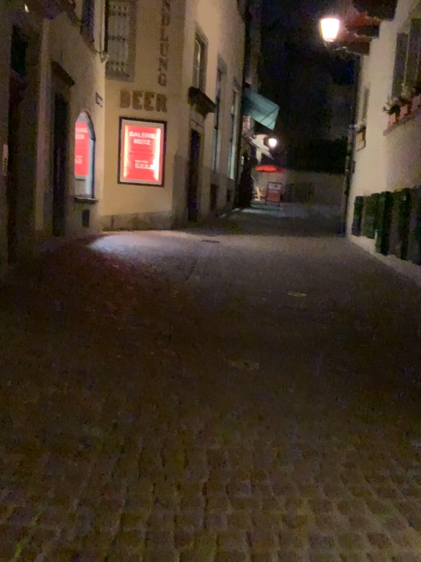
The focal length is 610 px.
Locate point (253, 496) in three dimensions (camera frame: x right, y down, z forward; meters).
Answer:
(0.17, 0.87, 2.42)

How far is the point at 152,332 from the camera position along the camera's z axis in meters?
4.82

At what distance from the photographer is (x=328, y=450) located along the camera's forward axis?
2.86 meters

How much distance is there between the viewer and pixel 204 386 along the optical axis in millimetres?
3709

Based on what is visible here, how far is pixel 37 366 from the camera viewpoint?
385cm

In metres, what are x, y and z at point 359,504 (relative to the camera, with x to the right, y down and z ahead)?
(0.59, 0.88, 2.37)

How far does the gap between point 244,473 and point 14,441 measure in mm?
1085

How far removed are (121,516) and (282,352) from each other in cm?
235

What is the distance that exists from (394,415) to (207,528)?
1.52m

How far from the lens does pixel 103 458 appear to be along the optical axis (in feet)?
8.97

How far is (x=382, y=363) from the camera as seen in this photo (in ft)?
13.8

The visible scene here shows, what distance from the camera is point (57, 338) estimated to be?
4.47 metres

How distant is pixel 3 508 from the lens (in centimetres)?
228

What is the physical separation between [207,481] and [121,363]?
5.40ft

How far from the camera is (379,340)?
15.6 feet

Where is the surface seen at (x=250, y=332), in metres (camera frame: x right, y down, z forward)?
(0.32, 0.42, 4.91)
